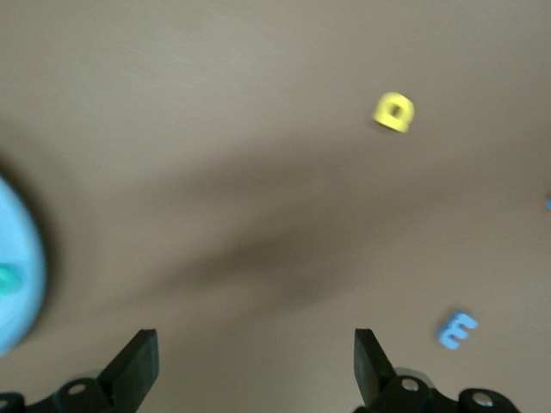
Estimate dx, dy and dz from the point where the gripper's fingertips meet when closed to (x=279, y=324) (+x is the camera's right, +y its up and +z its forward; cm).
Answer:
(1.1, -4.0, 13.3)

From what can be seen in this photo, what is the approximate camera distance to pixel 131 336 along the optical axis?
0.919 ft

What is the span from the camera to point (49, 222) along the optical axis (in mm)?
248

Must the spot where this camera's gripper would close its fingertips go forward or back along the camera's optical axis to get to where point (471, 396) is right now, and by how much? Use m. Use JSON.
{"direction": "back", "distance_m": 0.067}

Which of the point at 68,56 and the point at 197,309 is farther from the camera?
the point at 197,309

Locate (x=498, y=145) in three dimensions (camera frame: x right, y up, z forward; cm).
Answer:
(19.1, 5.6, 28.6)

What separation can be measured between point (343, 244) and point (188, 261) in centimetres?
13.1

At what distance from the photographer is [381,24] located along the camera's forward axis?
247 mm

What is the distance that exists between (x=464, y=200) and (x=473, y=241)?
0.137 feet

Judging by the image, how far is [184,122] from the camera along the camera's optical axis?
0.803 feet

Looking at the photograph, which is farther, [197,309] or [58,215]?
[197,309]

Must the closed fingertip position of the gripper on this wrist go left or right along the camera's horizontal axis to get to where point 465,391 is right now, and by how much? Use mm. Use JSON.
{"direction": "right", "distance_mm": 67}

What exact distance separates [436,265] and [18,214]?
0.337 m

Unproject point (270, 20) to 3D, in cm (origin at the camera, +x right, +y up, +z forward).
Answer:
(-0.5, 13.5, 23.6)

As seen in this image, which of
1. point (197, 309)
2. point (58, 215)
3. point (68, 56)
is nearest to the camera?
point (68, 56)

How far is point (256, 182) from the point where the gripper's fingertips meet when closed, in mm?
130

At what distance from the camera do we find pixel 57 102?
230 millimetres

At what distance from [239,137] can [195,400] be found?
0.240 meters

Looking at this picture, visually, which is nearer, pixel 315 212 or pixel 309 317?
pixel 315 212

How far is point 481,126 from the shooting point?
279 millimetres

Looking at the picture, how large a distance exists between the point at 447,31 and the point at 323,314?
253 millimetres

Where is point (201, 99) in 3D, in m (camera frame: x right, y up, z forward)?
(-0.056, 0.081, 0.242)

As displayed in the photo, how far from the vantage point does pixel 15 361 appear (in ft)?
0.886

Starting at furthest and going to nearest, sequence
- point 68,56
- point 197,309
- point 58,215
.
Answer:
point 197,309 > point 58,215 > point 68,56

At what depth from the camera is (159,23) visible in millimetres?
226

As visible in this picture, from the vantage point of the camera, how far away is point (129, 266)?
0.870 ft

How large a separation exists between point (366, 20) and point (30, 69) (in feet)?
0.778
